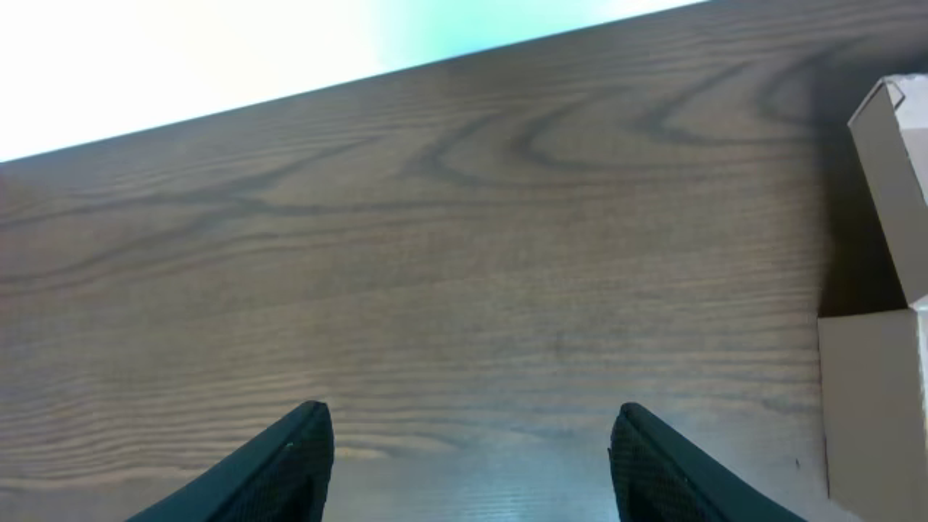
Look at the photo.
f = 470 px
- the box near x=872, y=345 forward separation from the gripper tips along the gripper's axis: 7in.
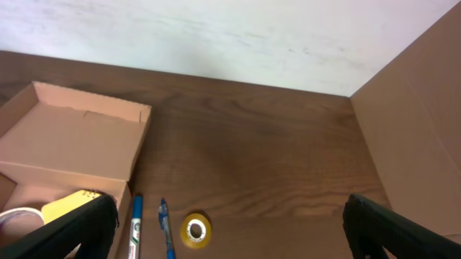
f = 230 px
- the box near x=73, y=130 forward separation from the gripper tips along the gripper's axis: 11in.
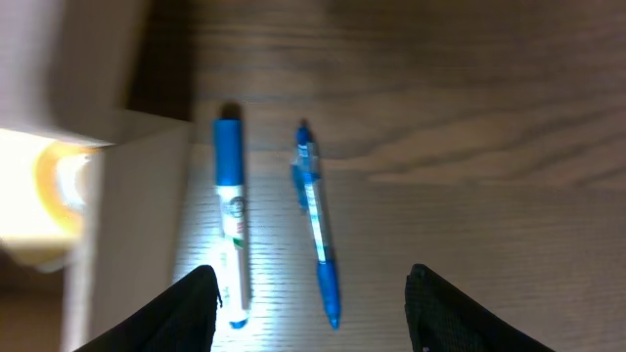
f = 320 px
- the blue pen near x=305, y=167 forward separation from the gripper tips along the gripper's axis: 4in.
